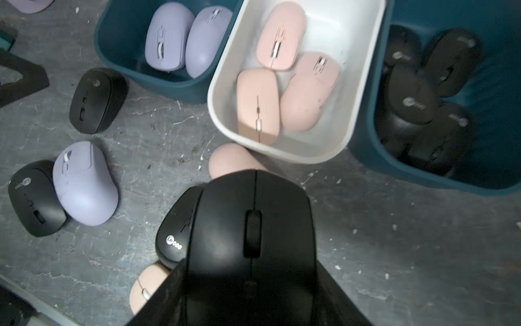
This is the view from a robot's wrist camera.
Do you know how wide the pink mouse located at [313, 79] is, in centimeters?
5.1cm

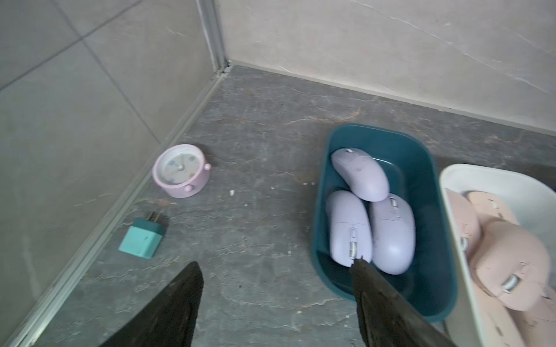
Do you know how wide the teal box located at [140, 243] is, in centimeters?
4.8cm

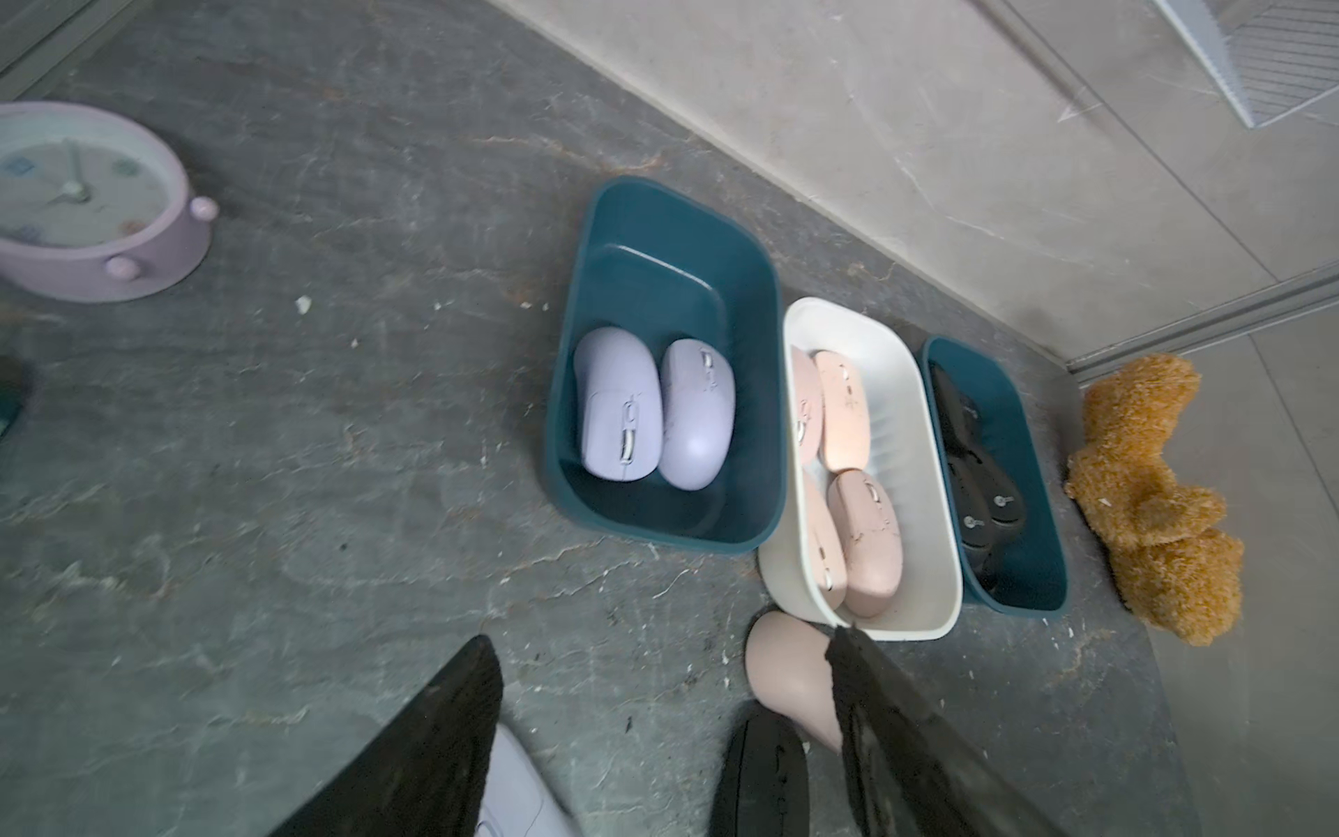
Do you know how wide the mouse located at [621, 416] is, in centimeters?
5.7cm

